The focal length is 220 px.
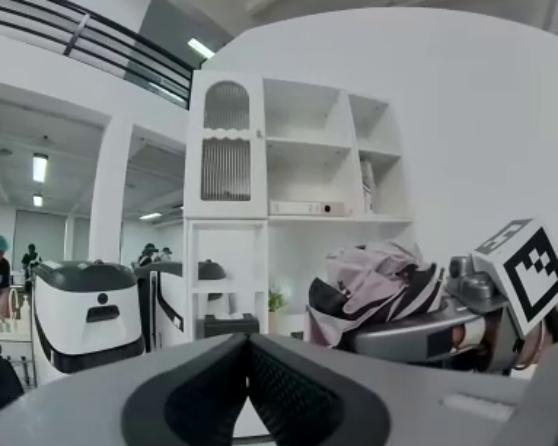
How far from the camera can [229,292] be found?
0.732 metres

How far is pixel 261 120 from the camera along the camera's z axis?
2.757ft

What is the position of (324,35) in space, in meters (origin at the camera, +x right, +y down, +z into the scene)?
(0.432, -1.560, 1.544)

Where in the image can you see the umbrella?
[378, 282]

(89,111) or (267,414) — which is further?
(89,111)

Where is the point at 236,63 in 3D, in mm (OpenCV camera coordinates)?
(-406, -1755, 2082)

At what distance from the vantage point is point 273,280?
867 mm

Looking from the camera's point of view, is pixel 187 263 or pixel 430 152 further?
pixel 430 152

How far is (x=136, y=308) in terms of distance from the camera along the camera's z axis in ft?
3.258

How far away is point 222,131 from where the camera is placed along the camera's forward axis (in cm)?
79.0

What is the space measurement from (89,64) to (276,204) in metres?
2.198

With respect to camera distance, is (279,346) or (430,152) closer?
(279,346)

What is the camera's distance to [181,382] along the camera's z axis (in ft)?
0.186

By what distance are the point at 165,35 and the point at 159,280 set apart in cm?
349.4

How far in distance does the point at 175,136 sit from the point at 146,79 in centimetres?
83.9

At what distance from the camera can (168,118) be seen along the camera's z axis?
6.709ft

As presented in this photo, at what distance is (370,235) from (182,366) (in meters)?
1.282

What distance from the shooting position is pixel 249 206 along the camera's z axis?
0.779m
